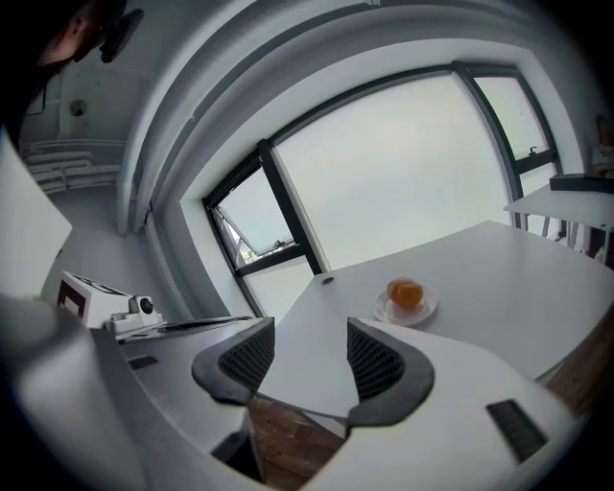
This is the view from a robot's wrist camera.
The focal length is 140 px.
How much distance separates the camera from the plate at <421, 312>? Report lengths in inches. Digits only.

9.5

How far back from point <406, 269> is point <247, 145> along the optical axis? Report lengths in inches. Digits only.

18.9

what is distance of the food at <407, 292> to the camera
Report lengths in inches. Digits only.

10.4

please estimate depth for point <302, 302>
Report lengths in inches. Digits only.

21.0

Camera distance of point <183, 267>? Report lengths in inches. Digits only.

53.6

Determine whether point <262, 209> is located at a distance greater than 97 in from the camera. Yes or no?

No.

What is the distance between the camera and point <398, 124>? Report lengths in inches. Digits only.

27.1

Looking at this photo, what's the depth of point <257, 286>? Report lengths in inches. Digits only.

56.7

